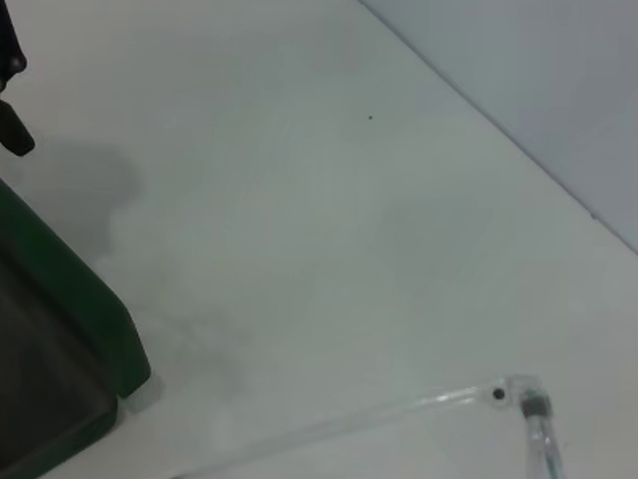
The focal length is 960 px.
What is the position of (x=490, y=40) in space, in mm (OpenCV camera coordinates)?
(113, -130, 640)

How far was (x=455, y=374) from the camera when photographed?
0.502 m

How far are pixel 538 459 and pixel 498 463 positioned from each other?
0.022 metres

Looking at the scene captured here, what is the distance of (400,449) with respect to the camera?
1.513 feet

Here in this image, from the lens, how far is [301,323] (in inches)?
19.83

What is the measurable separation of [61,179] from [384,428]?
22.7cm

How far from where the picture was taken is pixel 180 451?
43.3cm

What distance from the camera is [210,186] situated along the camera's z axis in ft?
1.848

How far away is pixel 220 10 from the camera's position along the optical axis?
69.2cm

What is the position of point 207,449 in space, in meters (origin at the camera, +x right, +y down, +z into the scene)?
(-0.051, 0.096, 0.437)

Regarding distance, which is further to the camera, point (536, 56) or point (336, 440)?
point (536, 56)

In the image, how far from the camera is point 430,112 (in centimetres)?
66.8

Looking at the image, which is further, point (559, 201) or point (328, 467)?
point (559, 201)

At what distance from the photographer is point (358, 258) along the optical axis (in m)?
0.549

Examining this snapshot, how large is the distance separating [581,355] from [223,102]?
27.1 cm

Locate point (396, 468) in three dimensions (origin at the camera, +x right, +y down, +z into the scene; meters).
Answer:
(0.037, 0.109, 0.452)

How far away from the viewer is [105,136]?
0.571 metres

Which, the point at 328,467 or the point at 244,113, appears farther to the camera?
the point at 244,113

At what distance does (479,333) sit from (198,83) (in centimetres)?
24.6

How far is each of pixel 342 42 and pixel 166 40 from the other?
0.130m

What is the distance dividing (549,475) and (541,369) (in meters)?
0.067
